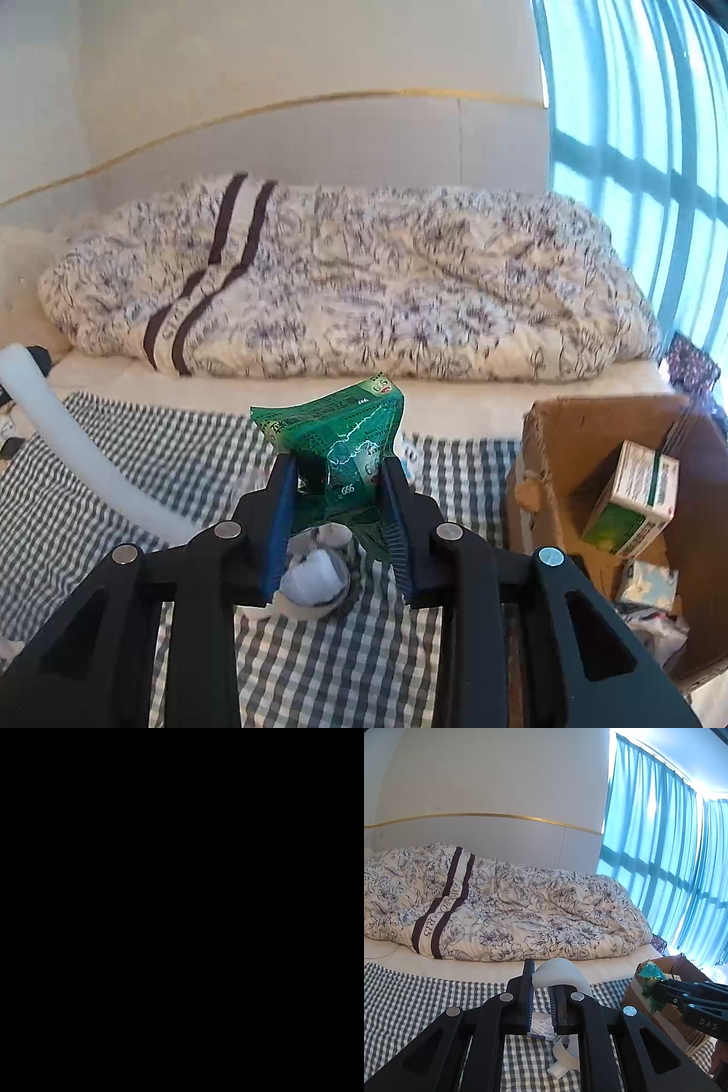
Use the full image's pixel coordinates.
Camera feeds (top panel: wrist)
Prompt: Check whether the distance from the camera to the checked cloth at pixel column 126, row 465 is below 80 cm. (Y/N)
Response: Y

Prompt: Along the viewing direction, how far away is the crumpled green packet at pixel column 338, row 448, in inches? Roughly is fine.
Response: 5 in, roughly.

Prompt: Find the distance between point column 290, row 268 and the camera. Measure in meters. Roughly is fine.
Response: 0.82 m from the camera.

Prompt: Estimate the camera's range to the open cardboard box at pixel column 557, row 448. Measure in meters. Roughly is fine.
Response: 0.30 m from the camera.

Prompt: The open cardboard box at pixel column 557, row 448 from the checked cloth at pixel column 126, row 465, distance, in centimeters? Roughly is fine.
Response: The distance is about 58 cm.

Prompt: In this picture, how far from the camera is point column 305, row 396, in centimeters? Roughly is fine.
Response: Approximately 55 cm.

